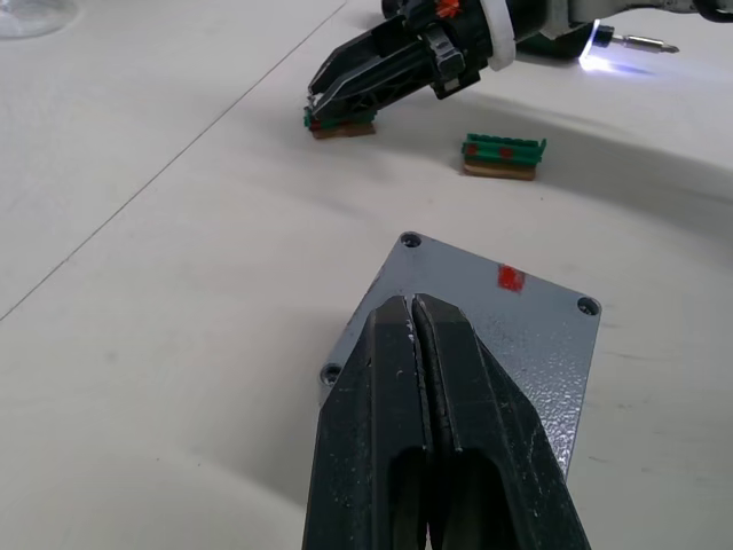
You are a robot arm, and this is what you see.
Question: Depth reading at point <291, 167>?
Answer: 292 millimetres

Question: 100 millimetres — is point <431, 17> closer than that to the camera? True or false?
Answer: False

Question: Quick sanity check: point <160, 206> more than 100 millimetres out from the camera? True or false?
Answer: True

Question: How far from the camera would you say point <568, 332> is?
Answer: 141 millimetres

